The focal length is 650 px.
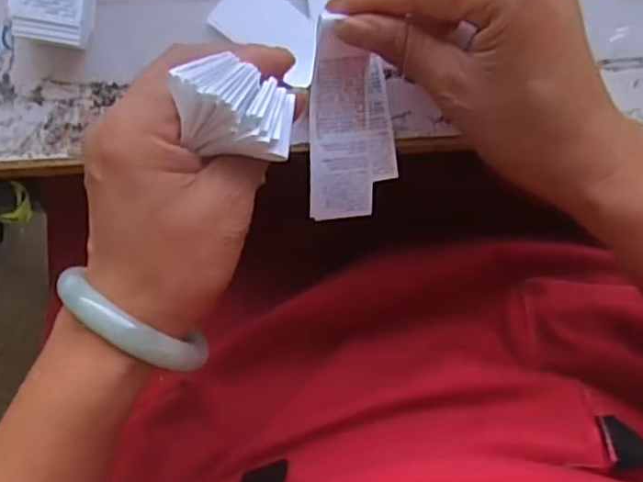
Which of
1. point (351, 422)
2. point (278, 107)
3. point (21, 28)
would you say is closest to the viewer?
point (278, 107)

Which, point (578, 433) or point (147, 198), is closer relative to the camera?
point (147, 198)

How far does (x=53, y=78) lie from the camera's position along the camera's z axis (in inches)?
12.36

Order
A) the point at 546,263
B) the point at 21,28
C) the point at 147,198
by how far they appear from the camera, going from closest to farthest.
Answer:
the point at 147,198 → the point at 21,28 → the point at 546,263

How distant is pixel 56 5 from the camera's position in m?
0.29

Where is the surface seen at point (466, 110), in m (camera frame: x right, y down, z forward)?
(0.060, -0.054, 0.275)

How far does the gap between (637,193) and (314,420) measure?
0.600 feet

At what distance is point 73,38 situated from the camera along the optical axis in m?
0.29

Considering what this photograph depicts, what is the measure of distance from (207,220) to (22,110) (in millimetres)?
135

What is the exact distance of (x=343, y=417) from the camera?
328 mm

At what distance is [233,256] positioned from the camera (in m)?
0.26

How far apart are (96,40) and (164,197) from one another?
0.13m

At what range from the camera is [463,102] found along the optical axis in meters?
0.28

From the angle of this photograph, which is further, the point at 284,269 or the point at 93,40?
the point at 284,269

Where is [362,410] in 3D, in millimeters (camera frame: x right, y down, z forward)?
(20, 86, 327)

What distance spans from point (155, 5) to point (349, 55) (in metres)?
0.10

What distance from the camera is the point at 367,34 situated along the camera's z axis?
28.7 centimetres

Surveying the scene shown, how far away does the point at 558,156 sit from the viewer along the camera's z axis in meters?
0.27

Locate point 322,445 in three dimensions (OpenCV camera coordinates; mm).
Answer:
(0, 101, 320)

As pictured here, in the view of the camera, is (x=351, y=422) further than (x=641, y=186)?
Yes

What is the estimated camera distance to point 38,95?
12.32 inches

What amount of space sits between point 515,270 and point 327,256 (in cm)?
11.2

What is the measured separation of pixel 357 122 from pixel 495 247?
119mm
